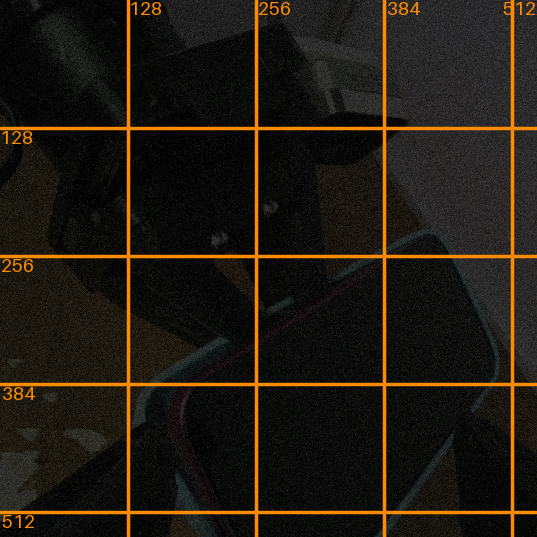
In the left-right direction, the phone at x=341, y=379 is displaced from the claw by 0.8 centimetres right.
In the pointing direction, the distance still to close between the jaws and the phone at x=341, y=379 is 4.7 centimetres.
